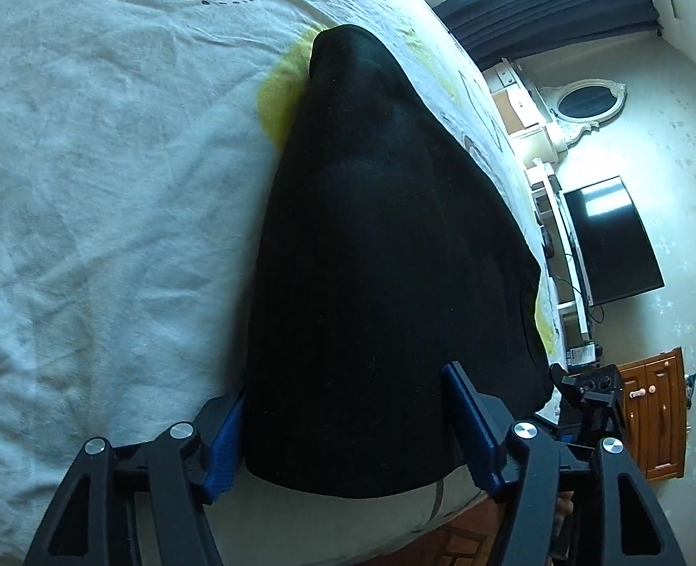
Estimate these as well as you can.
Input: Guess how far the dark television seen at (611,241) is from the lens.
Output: 1.446 m
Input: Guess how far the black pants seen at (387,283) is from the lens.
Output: 0.115 m
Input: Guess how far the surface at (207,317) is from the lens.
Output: 0.101 m
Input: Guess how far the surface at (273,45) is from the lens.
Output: 0.164 m
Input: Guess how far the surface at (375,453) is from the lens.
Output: 0.096 m
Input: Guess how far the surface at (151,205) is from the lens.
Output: 0.093 m
